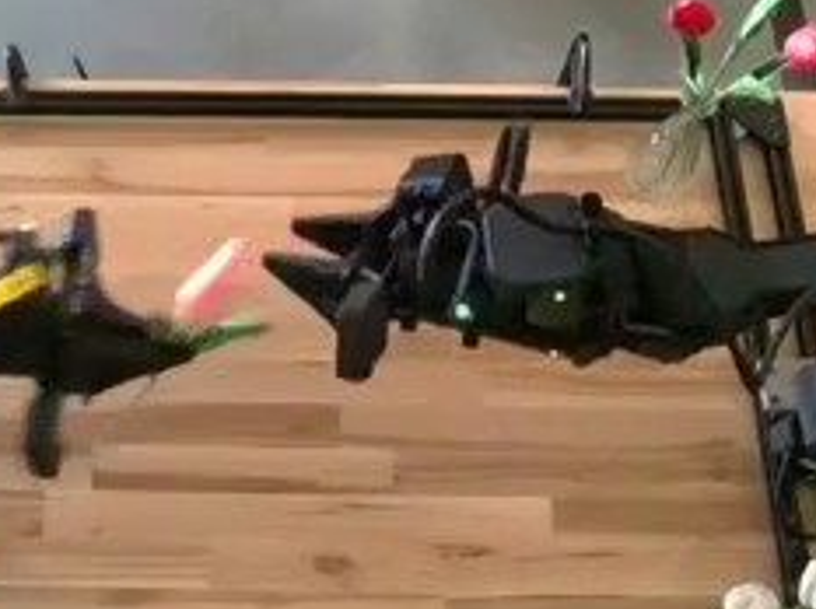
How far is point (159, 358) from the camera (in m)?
0.734
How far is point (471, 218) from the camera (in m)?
0.686
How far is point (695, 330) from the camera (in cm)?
65.8
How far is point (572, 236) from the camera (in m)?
0.602
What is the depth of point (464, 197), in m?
0.677
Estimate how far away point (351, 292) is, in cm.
65.0
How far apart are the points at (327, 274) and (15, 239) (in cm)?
19.2
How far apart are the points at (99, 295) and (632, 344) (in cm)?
33.3
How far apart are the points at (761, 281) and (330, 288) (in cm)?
25.7
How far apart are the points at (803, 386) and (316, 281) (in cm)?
47.1
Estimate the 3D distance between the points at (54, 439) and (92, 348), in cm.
6.8
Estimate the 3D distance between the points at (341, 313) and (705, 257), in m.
0.222
